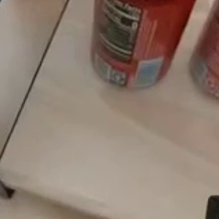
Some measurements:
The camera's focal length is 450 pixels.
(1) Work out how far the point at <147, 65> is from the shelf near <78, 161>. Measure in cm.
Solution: About 8.7 cm.
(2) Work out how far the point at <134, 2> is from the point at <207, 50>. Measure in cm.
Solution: About 9.5 cm.
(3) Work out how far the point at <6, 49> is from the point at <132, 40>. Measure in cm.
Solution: About 15.9 cm.
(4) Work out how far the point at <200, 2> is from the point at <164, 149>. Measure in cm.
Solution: About 18.5 cm.
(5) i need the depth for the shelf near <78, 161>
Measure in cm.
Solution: That's 33.5 cm.
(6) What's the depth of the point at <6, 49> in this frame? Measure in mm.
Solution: I'd estimate 421 mm.
